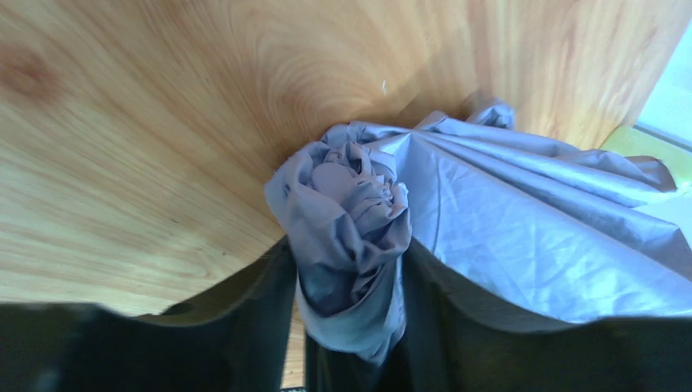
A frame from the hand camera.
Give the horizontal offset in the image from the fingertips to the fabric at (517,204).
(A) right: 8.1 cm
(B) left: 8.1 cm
(A)
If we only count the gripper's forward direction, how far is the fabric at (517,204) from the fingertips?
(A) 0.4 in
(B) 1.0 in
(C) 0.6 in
(B)
